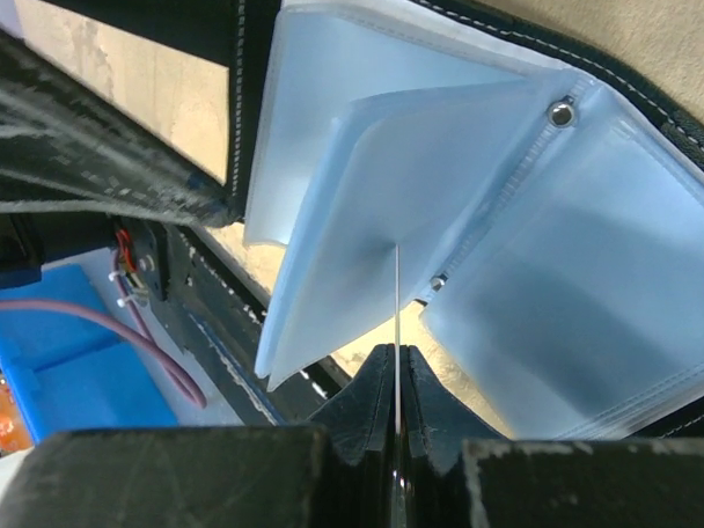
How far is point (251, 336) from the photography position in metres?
0.324

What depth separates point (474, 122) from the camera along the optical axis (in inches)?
4.20

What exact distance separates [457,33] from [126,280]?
0.451 m

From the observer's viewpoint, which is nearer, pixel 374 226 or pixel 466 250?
pixel 374 226

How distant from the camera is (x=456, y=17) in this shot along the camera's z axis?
11.8 centimetres

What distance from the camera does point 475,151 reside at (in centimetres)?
11.6

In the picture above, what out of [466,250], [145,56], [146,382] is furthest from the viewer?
[146,382]

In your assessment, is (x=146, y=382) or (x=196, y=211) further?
(x=146, y=382)

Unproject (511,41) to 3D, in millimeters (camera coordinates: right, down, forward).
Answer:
(38, -53, 115)

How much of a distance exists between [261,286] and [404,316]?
0.411ft

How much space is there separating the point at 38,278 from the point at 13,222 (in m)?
0.046

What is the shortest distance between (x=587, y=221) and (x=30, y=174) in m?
0.126

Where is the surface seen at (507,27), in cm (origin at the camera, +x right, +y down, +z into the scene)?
(3.7, -5.7, 11.7)

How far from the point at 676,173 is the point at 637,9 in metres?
0.036

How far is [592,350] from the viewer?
0.131 m

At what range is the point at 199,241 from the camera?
13.85 inches

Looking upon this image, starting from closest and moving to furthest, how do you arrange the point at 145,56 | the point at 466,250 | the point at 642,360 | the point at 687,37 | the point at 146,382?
the point at 687,37, the point at 642,360, the point at 466,250, the point at 145,56, the point at 146,382

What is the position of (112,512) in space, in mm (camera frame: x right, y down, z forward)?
(-14, 15, 31)

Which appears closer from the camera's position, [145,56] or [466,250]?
[466,250]

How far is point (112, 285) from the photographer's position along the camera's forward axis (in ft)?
1.915

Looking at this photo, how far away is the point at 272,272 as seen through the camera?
0.280 meters

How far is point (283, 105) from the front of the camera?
132mm
